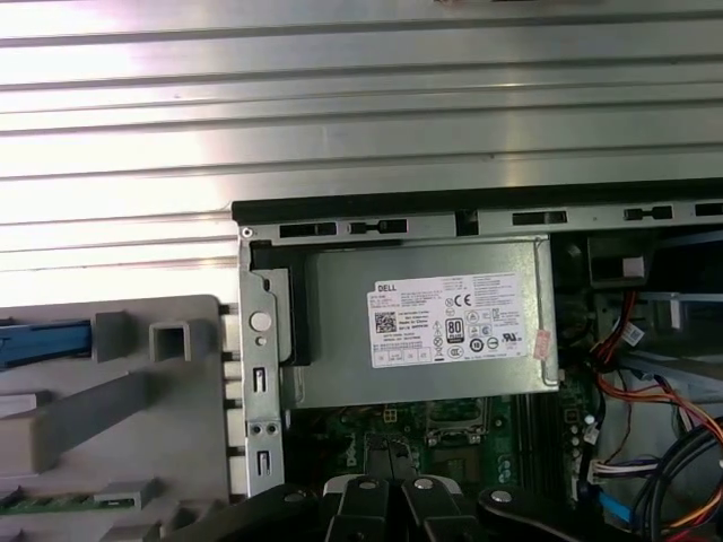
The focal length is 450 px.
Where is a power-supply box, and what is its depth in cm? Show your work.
Position in the image: (418, 321)
Edges: (309, 328), (553, 312)
Size in pixels = √((553 − 309)² + (328 − 312)²) = 245 px
True size ≈ 12.1 cm
Distance = focal length × true size / size in pixels = 450 × 12.1 / 245 = 22.2 cm
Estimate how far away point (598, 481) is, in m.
0.339
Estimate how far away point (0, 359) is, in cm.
24.8
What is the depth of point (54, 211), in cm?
37.6
